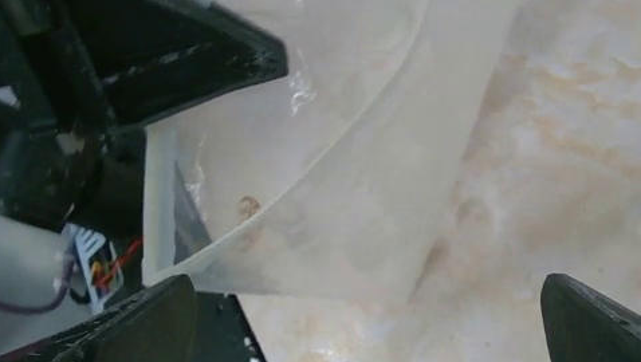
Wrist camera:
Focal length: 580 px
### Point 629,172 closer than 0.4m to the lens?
Yes.

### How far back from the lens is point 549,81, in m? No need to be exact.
About 0.36m.

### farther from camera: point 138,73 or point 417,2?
Point 417,2.

